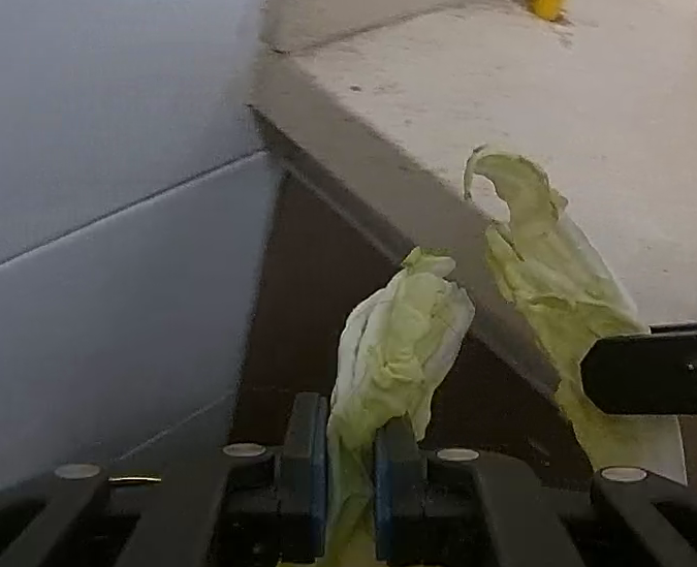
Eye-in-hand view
(1) What is the Euclidean distance between the surface at (208, 108) and the surface at (677, 317) (m)? Answer in JSON.
Solution: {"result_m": 0.232}
(2) how far away is the surface at (100, 520) from the camera in this shot
I need it in m. Answer in JSON.
Solution: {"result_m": 0.089}
(3) Work out how far the surface at (347, 499) is from the camera's viewpoint. I need it in m. Answer in JSON.
Solution: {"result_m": 0.136}
(4) Of the surface at (695, 507) and the surface at (181, 149), which is a longer way from the camera? Answer in JSON.
Solution: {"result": "surface at (181, 149)"}
(5) the depth at the surface at (488, 540) (m)? Answer in JSON.
Solution: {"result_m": 0.081}
(6) What distance is the surface at (677, 317) from the camera at (m)? Answer in JSON.
Solution: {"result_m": 0.285}
